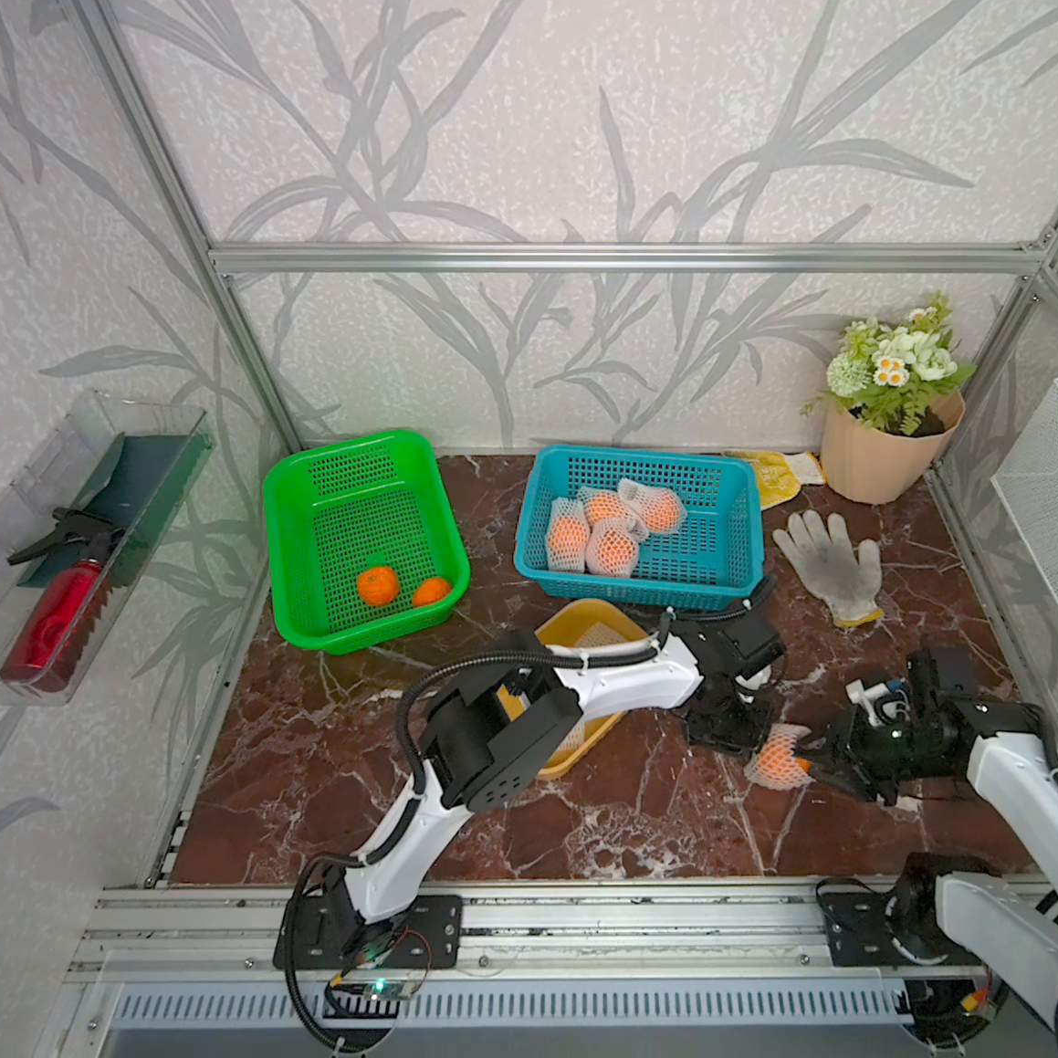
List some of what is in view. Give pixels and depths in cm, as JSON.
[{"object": "netted orange back middle", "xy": [662, 511], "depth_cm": 105.6}, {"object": "beige ribbed flower pot", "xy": [860, 463], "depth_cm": 108.3}, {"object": "netted orange back left", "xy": [599, 503], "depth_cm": 107.5}, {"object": "aluminium base rail", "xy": [542, 973], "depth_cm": 73.4}, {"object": "netted orange large", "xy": [568, 537], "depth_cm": 102.0}, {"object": "dark green trowel", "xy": [137, 490], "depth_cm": 74.7}]
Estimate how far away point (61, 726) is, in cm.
73.0
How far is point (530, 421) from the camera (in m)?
1.226
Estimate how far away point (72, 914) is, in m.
0.740
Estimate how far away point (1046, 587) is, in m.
0.816
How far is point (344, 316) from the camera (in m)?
1.052
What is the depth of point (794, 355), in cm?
112.4
